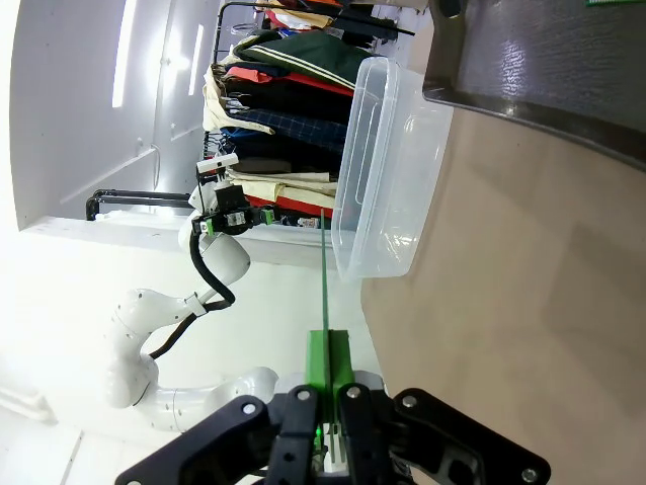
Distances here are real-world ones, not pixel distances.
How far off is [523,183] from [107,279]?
6.589 ft

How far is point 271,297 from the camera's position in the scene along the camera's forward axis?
6.022 ft

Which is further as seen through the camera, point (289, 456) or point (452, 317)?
point (452, 317)

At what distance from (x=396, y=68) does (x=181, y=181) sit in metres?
4.95

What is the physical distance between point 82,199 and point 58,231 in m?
0.77

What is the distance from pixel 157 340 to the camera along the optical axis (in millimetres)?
1905

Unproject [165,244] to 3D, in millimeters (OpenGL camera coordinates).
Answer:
(-819, -8, -1782)

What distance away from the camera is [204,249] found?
725 millimetres

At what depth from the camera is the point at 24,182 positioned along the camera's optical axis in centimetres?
158.2

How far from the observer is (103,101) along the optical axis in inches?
93.77

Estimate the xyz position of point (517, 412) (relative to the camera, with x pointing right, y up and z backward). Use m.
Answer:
(0.166, -0.144, -0.256)

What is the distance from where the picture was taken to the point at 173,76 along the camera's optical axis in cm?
386.3

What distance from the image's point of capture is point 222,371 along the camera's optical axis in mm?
2011

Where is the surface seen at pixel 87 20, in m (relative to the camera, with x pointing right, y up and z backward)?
(-1.597, 1.518, -1.777)

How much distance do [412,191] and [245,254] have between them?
0.44 metres

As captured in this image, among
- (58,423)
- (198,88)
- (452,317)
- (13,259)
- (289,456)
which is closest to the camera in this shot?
(289,456)

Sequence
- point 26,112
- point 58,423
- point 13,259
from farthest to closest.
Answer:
point 58,423 → point 13,259 → point 26,112

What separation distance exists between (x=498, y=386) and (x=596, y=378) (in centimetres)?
12.0

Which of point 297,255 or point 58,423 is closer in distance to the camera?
point 297,255

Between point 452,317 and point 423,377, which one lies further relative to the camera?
point 423,377

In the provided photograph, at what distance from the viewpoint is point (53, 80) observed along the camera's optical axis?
163.6 cm

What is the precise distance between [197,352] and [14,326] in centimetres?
143.9

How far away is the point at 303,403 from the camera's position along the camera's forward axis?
10.0 centimetres
